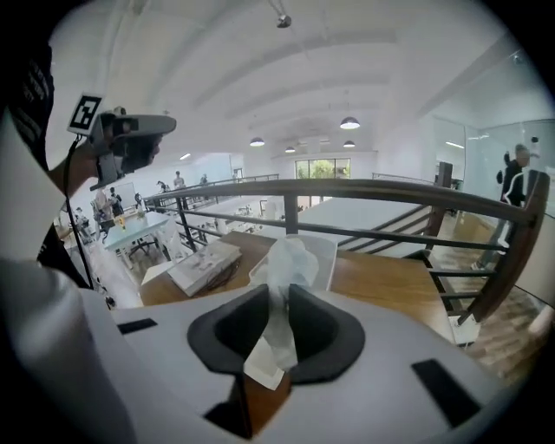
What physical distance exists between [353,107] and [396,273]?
5.911 meters

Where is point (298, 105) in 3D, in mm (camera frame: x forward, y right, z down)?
(3814, 729, -4162)

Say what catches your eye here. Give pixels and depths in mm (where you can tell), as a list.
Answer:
- flat booklet (204, 262): 457 mm
- dark railing (365, 189): 448 mm
- white box (332, 253)
- wooden table (390, 285)

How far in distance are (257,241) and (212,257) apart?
9.63 inches

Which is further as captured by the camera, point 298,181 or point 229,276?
point 298,181

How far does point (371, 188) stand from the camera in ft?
1.432

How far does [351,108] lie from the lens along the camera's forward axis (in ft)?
12.011

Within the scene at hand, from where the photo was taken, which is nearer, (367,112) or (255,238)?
(255,238)

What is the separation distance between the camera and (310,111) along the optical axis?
164.25 inches

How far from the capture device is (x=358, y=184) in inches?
18.09

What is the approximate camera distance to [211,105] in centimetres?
335.4

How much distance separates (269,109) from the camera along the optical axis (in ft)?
13.398

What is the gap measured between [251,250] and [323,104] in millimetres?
5549

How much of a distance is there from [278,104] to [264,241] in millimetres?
5273

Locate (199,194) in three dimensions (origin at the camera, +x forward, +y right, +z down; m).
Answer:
(1.021, -0.687, -0.222)

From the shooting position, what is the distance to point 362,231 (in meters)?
0.539

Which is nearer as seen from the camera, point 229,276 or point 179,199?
point 229,276

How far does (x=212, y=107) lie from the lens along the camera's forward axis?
136.54 inches
